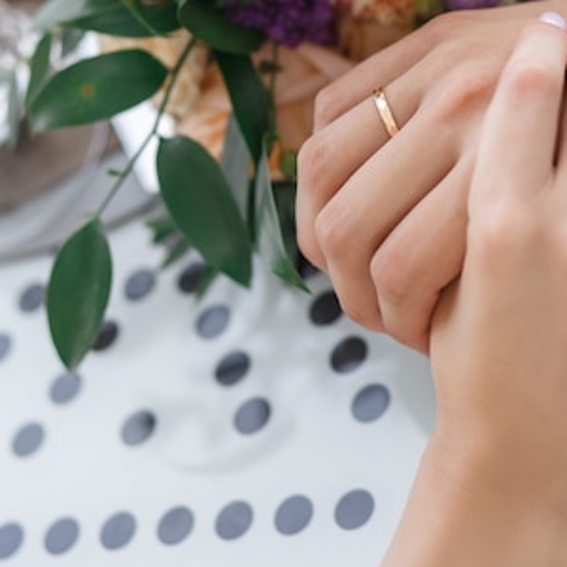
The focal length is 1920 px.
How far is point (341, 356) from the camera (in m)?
0.71
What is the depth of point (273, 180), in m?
0.72
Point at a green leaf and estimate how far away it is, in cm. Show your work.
Location: (80, 292)
Edge pixels: (67, 367), (91, 220)
Span in pixels = √((91 - 67)² + (367 - 220)²) = 149 px
Physical span ≈ 5.6 cm
Depth = focal length · physical span / span in pixels = 1920 · 5.6 / 149 = 72.2 cm
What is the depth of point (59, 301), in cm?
71.5
